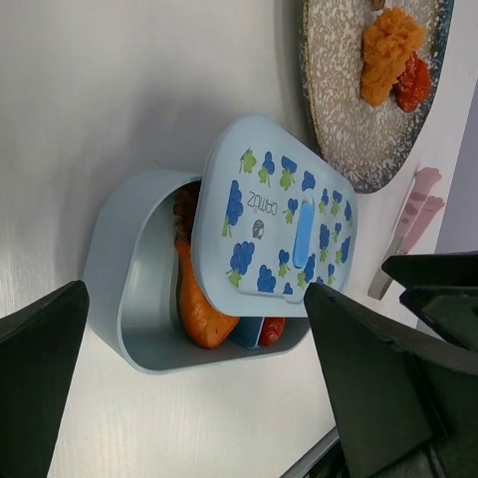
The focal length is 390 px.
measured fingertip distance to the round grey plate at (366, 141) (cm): 28.7
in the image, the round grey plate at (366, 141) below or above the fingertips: above
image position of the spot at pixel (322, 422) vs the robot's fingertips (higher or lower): lower
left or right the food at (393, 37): right
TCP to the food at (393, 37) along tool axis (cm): 22.6
